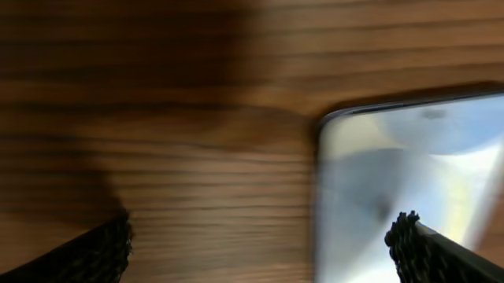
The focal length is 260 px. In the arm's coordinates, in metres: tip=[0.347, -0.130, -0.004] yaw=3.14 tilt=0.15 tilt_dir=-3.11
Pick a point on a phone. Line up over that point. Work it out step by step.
Phone: pixel (410, 153)
Where the gripper would land: (246, 213)
Gap right in the picture ≈ 0.063 m
Gap up in the picture ≈ 0.025 m
Picture right, in the arm's axes = (cos(yaw), sin(yaw)) = (cos(3.14), sin(3.14)) = (-1.000, 0.002)
Picture up, in the arm's axes = (-sin(yaw), cos(yaw)) = (-0.002, -1.000)
Move = gap right × picture right + gap up × picture up = 0.063 × (-1.000, 0.002) + 0.025 × (-0.002, -1.000) = (-0.063, -0.025) m
New position = tip + move = (0.347, -0.130) + (-0.063, -0.025) = (0.284, -0.155) m
Distance to move = √((-0.063)² + (-0.025)²) = 0.068 m
Lined up already (within 0.02 m)? 0.068 ≥ 0.02, so no
